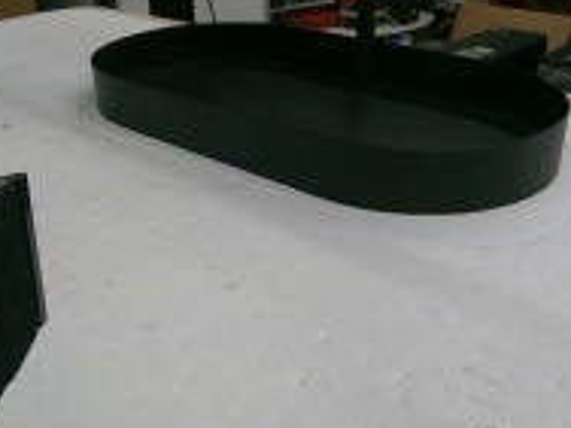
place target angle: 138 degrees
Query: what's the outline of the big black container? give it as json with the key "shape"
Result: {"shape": "oval"}
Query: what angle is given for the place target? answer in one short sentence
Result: the place target angle is 138 degrees.
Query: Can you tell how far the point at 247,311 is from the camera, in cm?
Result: Approximately 22.0 centimetres
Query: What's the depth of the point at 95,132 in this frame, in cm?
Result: Approximately 36.6 centimetres
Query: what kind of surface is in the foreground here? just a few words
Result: a white, slightly marked surface
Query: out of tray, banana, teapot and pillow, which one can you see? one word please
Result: tray
